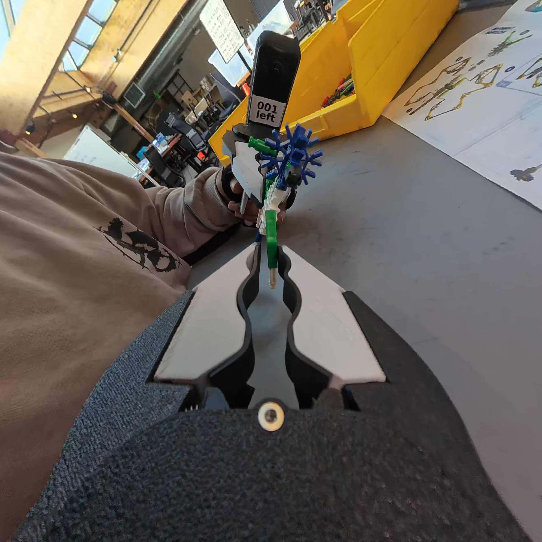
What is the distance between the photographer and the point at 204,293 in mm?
95

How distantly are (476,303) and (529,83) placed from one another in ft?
0.709

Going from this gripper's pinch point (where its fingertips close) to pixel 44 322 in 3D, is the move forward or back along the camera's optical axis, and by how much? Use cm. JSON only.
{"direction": "forward", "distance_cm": 10.2}

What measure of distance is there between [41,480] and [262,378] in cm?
22.3

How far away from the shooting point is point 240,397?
20.0 centimetres

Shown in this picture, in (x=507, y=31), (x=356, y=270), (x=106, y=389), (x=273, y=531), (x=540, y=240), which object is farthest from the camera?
(x=507, y=31)

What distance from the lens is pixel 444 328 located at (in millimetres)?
136

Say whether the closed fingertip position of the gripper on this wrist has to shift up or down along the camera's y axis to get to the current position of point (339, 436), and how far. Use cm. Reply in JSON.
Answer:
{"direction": "down", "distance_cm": 5.0}

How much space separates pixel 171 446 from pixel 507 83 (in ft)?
1.184

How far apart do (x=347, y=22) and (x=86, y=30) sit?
7617mm

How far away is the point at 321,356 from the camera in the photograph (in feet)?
0.228

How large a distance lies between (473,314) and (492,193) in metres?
0.097

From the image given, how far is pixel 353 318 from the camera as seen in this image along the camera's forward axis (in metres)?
0.083

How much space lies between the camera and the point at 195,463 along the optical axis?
4.5 centimetres

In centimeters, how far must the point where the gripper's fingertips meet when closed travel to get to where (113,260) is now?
28.8

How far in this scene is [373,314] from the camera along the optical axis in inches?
3.37

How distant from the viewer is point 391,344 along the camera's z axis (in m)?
0.074

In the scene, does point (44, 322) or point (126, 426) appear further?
point (44, 322)

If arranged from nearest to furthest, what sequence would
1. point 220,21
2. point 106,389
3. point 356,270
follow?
point 106,389 < point 356,270 < point 220,21

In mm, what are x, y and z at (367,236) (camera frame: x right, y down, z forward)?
(91, -32, 215)

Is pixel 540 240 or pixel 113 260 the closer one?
pixel 540 240

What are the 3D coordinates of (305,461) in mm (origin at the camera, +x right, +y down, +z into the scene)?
(7, 38, 45)

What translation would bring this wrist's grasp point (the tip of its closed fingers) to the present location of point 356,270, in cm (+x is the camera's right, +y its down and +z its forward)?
(7.5, 1.4, 4.8)

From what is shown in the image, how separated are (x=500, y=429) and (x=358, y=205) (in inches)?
7.99

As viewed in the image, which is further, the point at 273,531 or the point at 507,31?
the point at 507,31

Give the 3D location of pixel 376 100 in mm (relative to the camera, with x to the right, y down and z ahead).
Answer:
(142, -229, 305)

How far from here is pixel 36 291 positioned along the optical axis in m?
0.258
